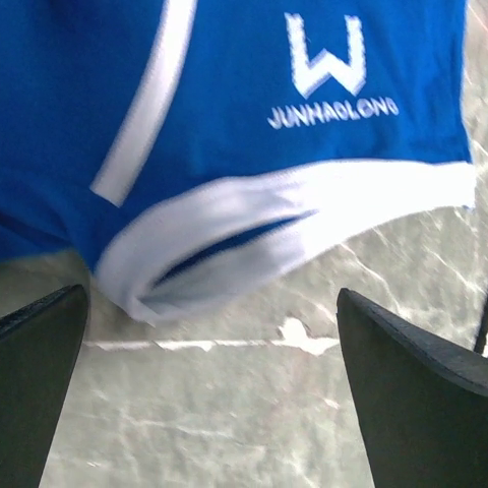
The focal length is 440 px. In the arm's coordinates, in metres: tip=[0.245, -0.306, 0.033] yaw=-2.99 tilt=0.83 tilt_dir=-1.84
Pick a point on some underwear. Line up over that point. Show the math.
Underwear: pixel (188, 137)
Where the gripper would land: (192, 286)
Error right in the picture ≈ -0.003 m
Error up in the picture ≈ 0.054 m
Picture right, in the arm's axes = (cos(yaw), sin(yaw)) = (cos(-2.99), sin(-2.99)) = (-0.989, -0.151)
Picture up, in the arm's axes = (-sin(yaw), cos(yaw)) = (0.151, -0.989)
Move = error right · picture right + error up · picture up = -0.003 · (-0.989, -0.151) + 0.054 · (0.151, -0.989) = (0.011, -0.053) m
Goal = tip + move = (0.245, -0.306) + (0.011, -0.053) = (0.256, -0.359) m
Length of the move = √(0.011² + (-0.053)²) = 0.054 m
Already lined up (within 0.02 m)? 0.054 ≥ 0.02, so no
